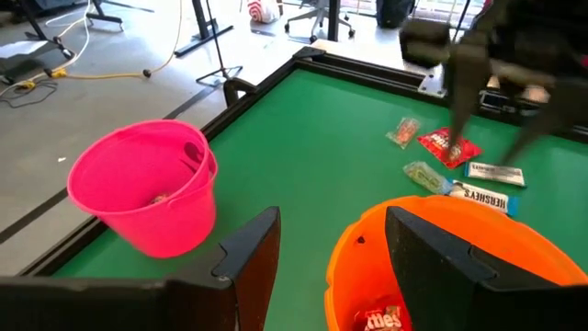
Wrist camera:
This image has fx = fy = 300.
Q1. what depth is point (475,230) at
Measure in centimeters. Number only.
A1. 24.9

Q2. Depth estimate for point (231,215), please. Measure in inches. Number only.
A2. 16.0

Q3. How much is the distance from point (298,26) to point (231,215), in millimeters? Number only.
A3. 2931

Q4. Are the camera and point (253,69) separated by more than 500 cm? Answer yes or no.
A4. No

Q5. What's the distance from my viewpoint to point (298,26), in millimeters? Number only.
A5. 2938

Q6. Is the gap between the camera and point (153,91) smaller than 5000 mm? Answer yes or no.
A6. Yes

